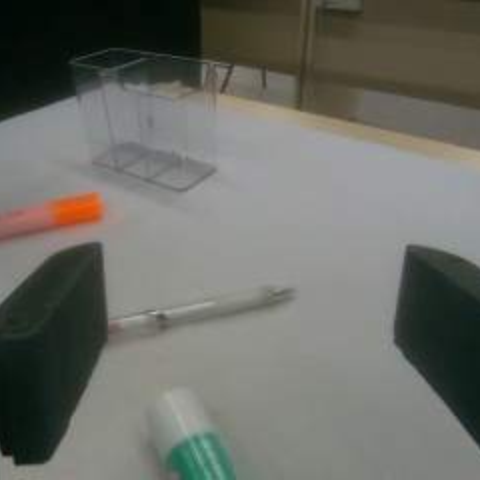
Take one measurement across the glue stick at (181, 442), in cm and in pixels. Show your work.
Real span: about 2.5 cm
Endpoints: (158, 452), (214, 429)
Span in the image = sqrt((214 - 158)^2 + (452 - 429)^2) = 61 px
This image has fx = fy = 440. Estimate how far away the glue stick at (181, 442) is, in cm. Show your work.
Distance from the camera = focal length * real span / span in the image = 440 * 2.5 / 61 = 18.0 cm
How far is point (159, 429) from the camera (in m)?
0.19
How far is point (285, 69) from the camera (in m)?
1.88
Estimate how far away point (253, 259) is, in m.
0.31
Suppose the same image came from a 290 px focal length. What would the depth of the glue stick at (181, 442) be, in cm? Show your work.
Distance from the camera = focal length * real span / span in the image = 290 * 2.5 / 61 = 11.9 cm
